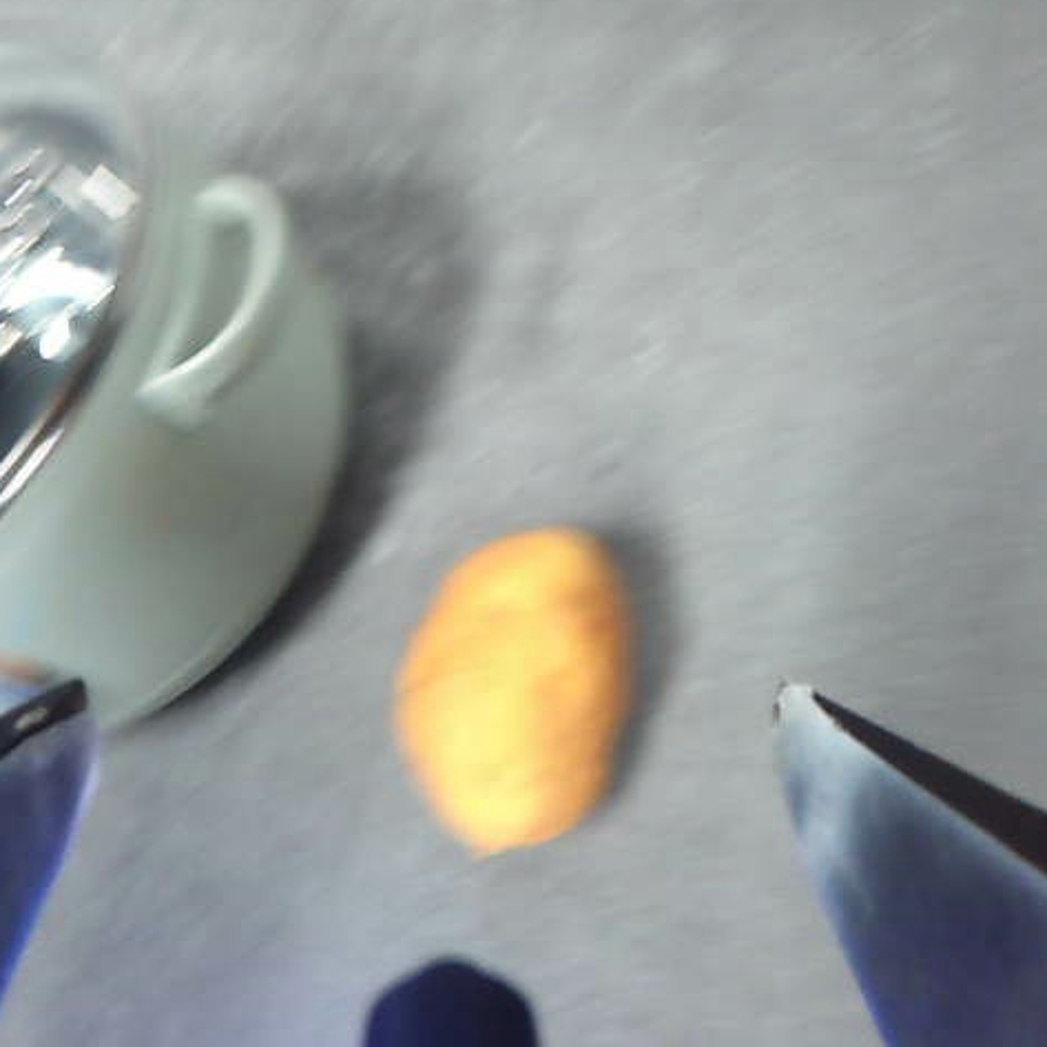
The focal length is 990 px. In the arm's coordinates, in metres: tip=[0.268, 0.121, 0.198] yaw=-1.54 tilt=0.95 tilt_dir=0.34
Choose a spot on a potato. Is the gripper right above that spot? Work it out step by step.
Potato: pixel (519, 682)
Where the gripper would land: (685, 906)
Error right in the picture ≈ -0.028 m
Error up in the picture ≈ 0.051 m
Picture right, in the arm's axes = (cos(yaw), sin(yaw)) = (cos(-1.54), sin(-1.54)) = (0.031, -1.000)
Picture up, in the arm's axes = (-sin(yaw), cos(yaw)) = (1.000, 0.031)
Move = error right × picture right + error up × picture up = -0.028 × (0.031, -1.000) + 0.051 × (1.000, 0.031) = (0.050, 0.030) m
Target = tip + move = (0.268, 0.121) + (0.050, 0.030) = (0.318, 0.151) m
Length of the move = √(0.050² + 0.030²) = 0.058 m
Lined up (within 0.02 m)? 0.058 ≥ 0.02, so no
